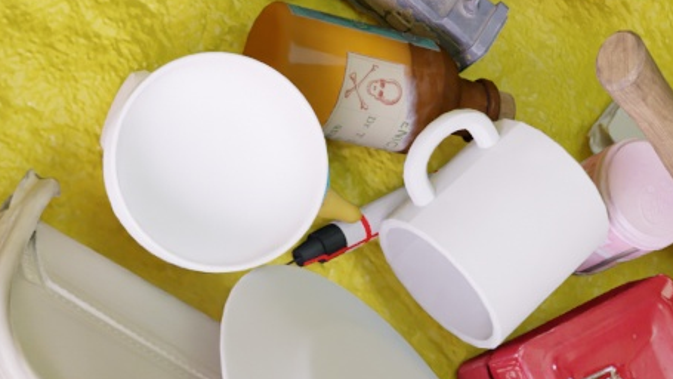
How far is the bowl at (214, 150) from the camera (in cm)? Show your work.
Edges: (103, 163), (329, 163)
Real size ≈ 10.9 cm
Apparent size = 329 − 103 = 226 px
Focal length ≈ 1360 px
Distance from the camera = focal length × real size / apparent size = 1360 × 10.9 / 226 = 65.6 cm
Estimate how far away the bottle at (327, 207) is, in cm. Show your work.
Edges: (103, 125), (360, 212)
Real size ≈ 14.3 cm
Apparent size = √((360 − 103)² + (212 − 125)²) = 271 px
Distance from the camera = focal length × real size / apparent size = 1360 × 14.3 / 271 = 71.8 cm
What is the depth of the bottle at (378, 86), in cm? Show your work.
Edges: (244, 44), (512, 117)
Real size ≈ 15.7 cm
Apparent size = √((512 − 244)² + (117 − 44)²) = 278 px
Distance from the camera = focal length × real size / apparent size = 1360 × 15.7 / 278 = 76.8 cm
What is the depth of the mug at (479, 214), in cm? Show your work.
Edges: (410, 294), (560, 145)
Real size ≈ 11.6 cm
Apparent size = √((560 − 410)² + (294 − 145)²) = 211 px
Distance from the camera = focal length × real size / apparent size = 1360 × 11.6 / 211 = 74.8 cm
